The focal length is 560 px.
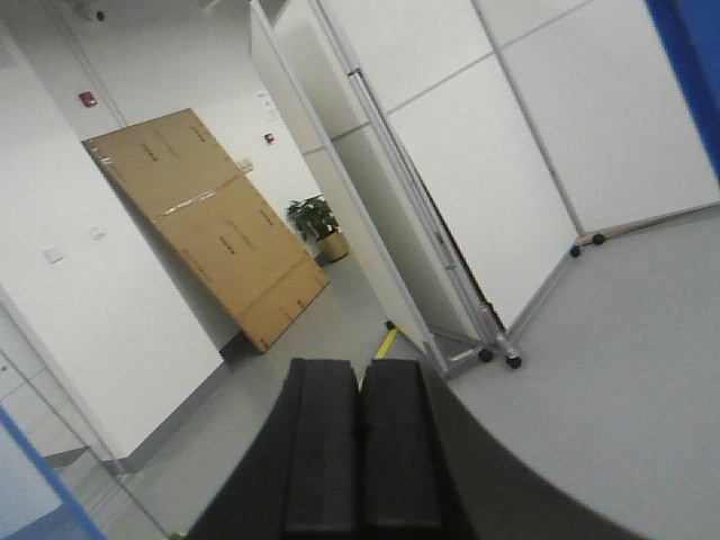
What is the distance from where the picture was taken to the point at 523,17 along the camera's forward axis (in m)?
2.63

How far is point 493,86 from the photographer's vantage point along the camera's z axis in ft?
8.80

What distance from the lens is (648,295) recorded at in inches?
87.93

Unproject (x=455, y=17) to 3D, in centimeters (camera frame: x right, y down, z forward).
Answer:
(43.9, -107.4, 257.4)

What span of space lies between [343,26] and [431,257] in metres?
1.01

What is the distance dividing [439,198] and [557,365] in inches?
32.46

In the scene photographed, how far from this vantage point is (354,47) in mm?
2218

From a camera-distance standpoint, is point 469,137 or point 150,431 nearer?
point 469,137

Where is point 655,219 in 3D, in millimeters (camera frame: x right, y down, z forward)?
(1458, -151, 2763)

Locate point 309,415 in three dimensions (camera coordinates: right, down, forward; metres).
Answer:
(-0.009, 0.029, 0.097)

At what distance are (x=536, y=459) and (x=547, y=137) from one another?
1.70m

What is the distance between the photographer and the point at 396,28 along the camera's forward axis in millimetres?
2355

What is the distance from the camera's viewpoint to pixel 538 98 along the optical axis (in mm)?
2762

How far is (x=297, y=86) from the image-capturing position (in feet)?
7.23

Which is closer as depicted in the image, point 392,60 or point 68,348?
point 392,60

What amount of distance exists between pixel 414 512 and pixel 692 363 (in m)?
2.03

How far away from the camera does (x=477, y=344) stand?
98.09 inches

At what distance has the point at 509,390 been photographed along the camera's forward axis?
213.0 centimetres

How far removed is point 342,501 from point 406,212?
7.650 ft

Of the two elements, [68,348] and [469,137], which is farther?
[68,348]

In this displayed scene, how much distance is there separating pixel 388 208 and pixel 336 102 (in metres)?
0.51
